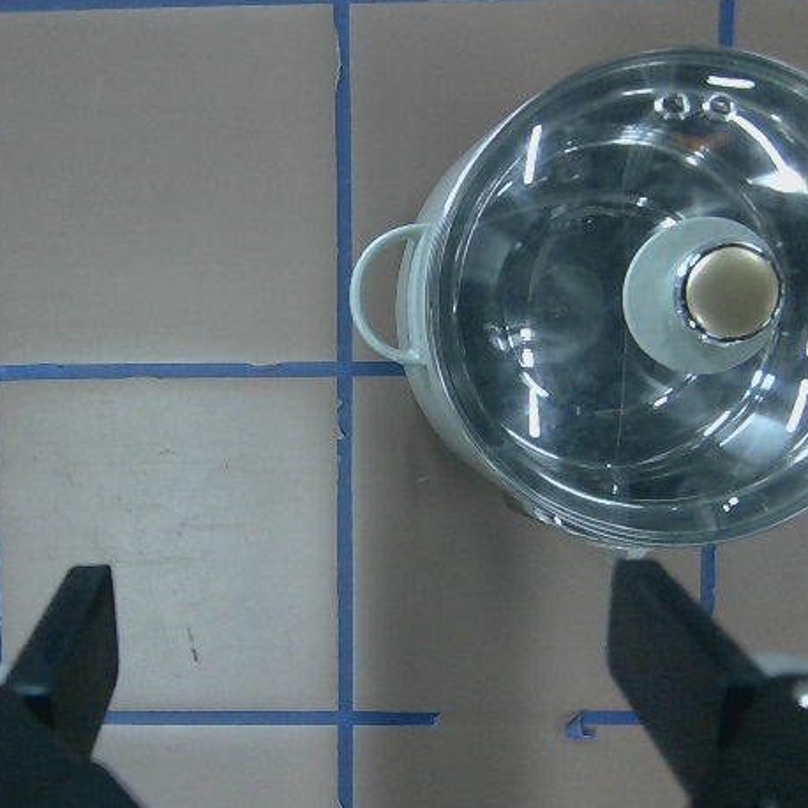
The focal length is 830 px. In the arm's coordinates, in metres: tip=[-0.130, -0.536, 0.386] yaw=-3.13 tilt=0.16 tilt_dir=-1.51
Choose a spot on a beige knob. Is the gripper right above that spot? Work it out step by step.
Beige knob: pixel (733, 290)
Where the gripper would land: (338, 417)
Error right in the picture ≈ 0.157 m
Error up in the picture ≈ 0.067 m
Picture right, in the arm's axes = (cos(yaw), sin(yaw)) = (cos(-3.13), sin(-3.13)) = (-1.000, -0.012)
Picture up, in the arm's axes = (-sin(yaw), cos(yaw)) = (0.012, -1.000)
Move = error right × picture right + error up × picture up = 0.157 × (-1.000, -0.012) + 0.067 × (0.012, -1.000) = (-0.156, -0.069) m
Goal = tip + move = (-0.130, -0.536) + (-0.156, -0.069) = (-0.286, -0.605) m
Distance to move = √((-0.156)² + (-0.069)²) = 0.171 m
Lined up (within 0.02 m)? 0.171 ≥ 0.02, so no
